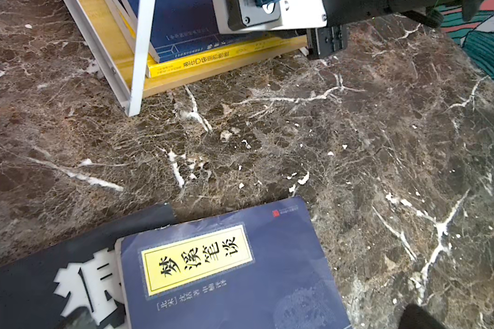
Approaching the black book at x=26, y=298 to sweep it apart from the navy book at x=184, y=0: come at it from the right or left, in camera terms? right
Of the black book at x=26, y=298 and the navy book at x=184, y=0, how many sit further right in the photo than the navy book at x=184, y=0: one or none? none
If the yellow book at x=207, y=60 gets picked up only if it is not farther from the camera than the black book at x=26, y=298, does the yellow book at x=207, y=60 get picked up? no
